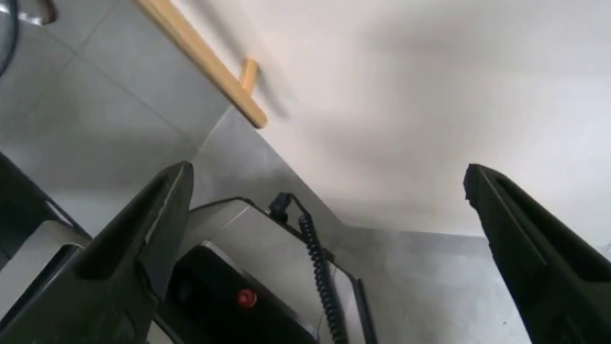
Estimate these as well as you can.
Along the viewing direction, how far away is the spot at pixel (x=228, y=268)?
=> Around 23.7 inches
Calculate the distance from the spot at pixel (x=128, y=179) to the spot at pixel (x=7, y=42).
=> Around 15.1 inches
i need the depth for the spot at pixel (x=7, y=42)
=> Around 22.3 inches
What's the camera depth reading for the spot at pixel (x=128, y=179)?
=> Around 34.5 inches
How much distance separates the camera from the spot at pixel (x=202, y=175)?
=> Around 37.2 inches
